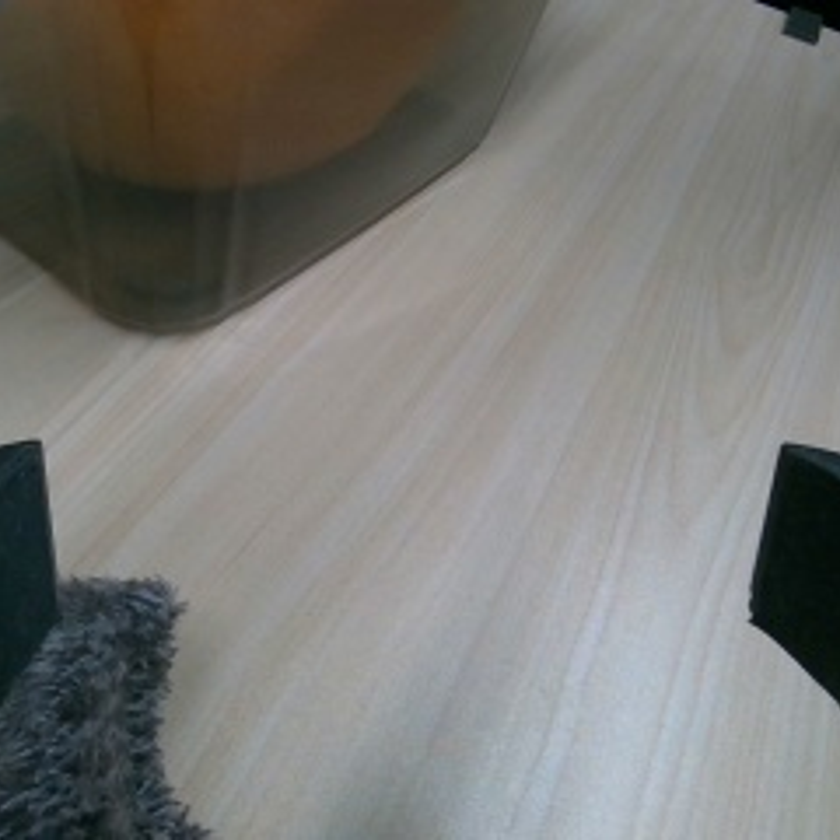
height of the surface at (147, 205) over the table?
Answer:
4.5 centimeters
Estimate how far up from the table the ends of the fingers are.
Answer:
7.3 centimeters
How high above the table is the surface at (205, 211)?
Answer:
4.3 centimeters
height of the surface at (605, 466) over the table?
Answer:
0.0 centimeters
